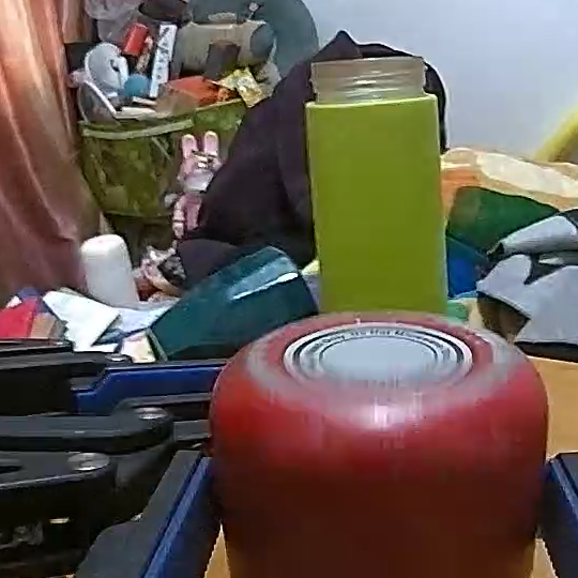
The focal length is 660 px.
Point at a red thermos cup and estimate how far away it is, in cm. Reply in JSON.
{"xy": [378, 450], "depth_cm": 9.1}
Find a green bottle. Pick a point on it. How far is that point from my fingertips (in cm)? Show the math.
Where the fingertips would meet: at (376, 485), depth ≈ 12.9 cm
Green bottle: at (373, 121), depth ≈ 27.5 cm
Forward = object depth − fingertip depth = 27.5 − 12.9 = 14.6 cm
Right of the fingertips ≈ 0.0 cm
Down from the fingertips ≈ -11.4 cm
Straight-line distance = √(forward² + right² + down²) = √(14.6² + 0.0² + (-11.4)²) = 18.5 cm
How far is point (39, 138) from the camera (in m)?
1.74
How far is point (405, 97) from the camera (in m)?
0.28
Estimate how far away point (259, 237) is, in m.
1.09
